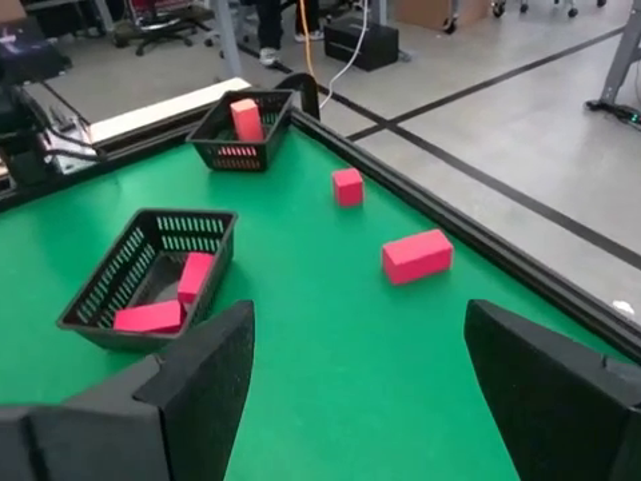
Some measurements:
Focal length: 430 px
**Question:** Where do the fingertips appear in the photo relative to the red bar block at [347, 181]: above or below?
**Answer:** below

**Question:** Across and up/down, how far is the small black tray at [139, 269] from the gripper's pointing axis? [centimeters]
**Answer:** left 19.4 centimeters, down 12.4 centimeters

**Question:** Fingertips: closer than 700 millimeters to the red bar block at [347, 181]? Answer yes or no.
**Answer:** yes

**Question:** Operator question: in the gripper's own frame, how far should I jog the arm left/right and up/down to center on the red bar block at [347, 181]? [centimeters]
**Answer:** right 2.2 centimeters, down 5.3 centimeters

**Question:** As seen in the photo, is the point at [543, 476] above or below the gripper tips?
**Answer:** below

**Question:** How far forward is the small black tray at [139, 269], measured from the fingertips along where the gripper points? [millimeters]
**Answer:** 305 millimeters

